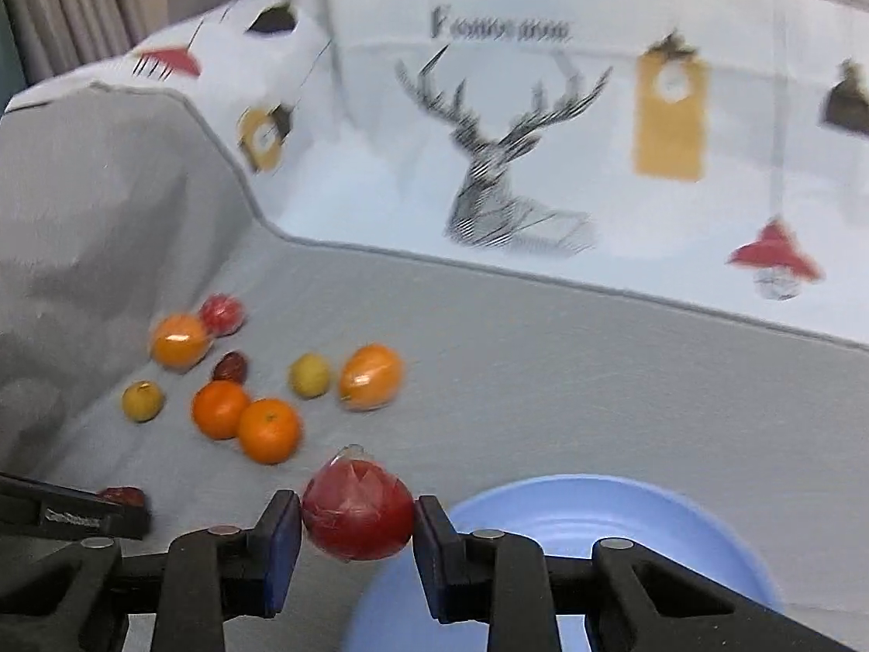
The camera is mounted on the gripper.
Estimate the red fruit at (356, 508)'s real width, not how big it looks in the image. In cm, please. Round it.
3 centimeters
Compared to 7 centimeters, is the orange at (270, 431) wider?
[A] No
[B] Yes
[A]
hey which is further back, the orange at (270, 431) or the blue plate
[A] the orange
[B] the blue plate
[A]
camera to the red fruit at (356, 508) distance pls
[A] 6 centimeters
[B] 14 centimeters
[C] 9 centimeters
[B]
